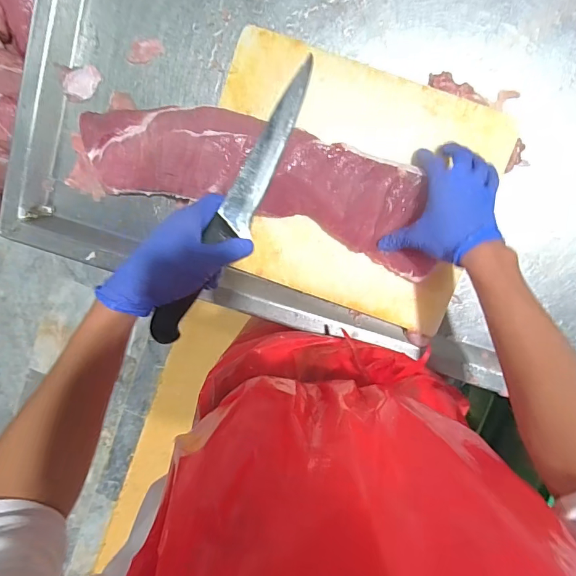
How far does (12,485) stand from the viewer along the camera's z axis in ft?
1.085

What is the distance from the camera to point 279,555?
0.601 feet

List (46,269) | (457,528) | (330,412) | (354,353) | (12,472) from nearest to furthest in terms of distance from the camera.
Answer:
(457,528) < (330,412) < (12,472) < (354,353) < (46,269)

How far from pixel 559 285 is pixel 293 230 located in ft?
1.227

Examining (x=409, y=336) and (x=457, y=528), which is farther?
(x=409, y=336)

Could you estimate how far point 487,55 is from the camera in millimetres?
538

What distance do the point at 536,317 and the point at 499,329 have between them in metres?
0.034

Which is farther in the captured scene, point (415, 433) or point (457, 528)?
point (415, 433)

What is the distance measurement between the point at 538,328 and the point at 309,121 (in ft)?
1.195

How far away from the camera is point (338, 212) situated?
20.34 inches

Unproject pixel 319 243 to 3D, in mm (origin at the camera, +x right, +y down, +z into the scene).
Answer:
(42, -60, 556)

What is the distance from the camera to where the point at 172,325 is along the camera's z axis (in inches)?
15.85

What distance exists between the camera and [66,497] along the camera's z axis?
0.366 m

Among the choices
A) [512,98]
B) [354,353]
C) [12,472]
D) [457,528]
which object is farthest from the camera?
[512,98]

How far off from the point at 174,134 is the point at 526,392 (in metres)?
0.477

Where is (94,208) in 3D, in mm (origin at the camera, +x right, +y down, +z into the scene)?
(-281, -115, 591)

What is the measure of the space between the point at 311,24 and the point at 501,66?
0.257 m

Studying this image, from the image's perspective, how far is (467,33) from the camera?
20.97 inches

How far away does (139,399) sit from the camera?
1596 millimetres

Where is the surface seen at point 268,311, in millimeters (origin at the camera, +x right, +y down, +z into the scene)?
(-27, 34, 576)

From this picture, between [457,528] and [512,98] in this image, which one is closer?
[457,528]

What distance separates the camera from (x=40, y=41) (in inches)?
21.45

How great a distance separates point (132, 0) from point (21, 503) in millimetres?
600
